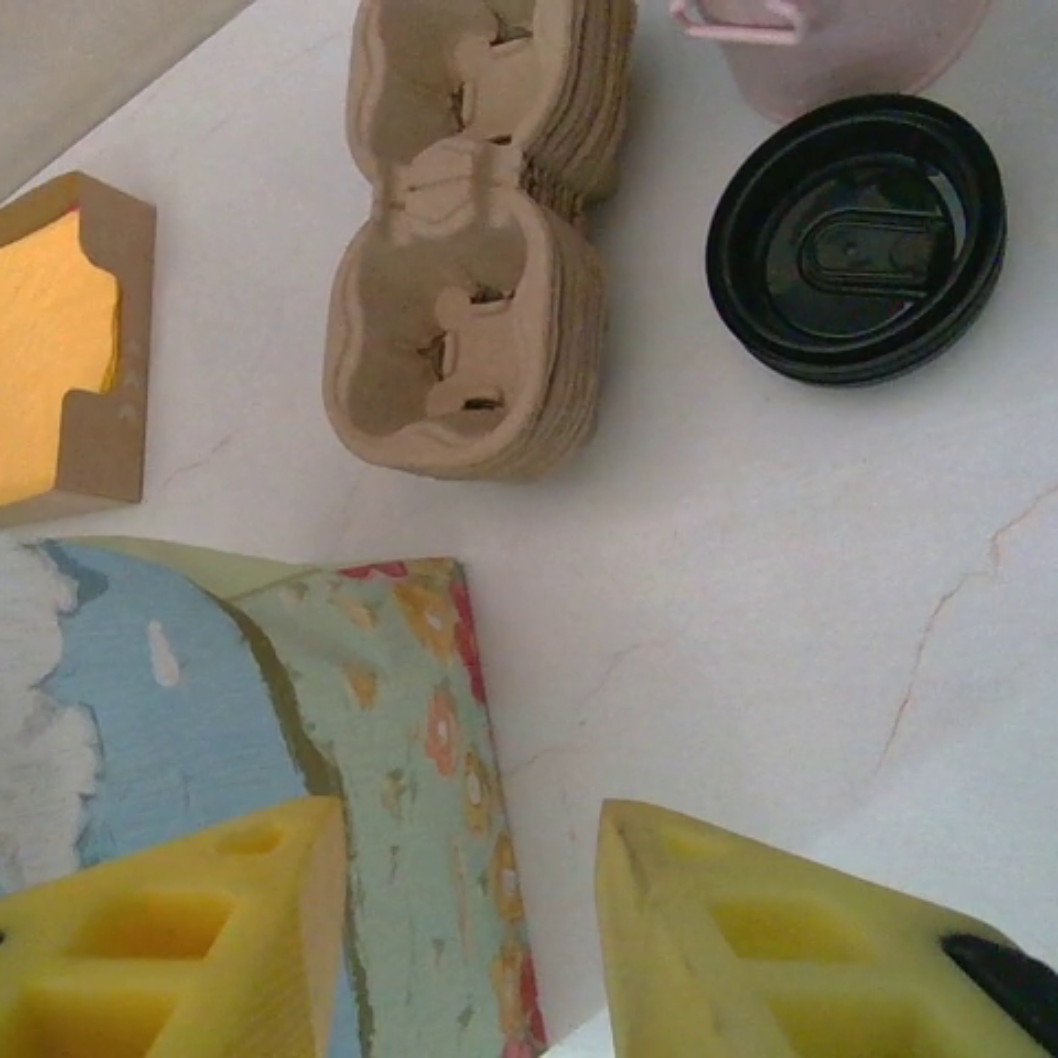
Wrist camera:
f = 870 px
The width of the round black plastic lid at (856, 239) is 9.0 centimeters.
